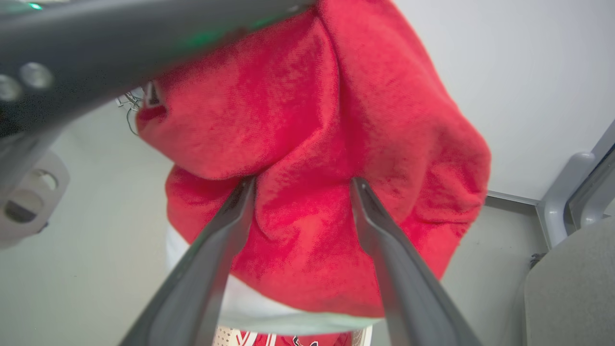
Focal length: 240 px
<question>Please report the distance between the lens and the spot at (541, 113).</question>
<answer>45.6 cm.</answer>
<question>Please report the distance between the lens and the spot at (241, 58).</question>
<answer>7.5 cm.</answer>
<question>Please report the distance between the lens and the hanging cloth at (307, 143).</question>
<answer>9.0 cm.</answer>
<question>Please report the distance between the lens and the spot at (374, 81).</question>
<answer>8.5 cm.</answer>
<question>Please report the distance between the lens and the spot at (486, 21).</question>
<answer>40.7 cm.</answer>
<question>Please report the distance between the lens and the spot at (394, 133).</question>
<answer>8.9 cm.</answer>
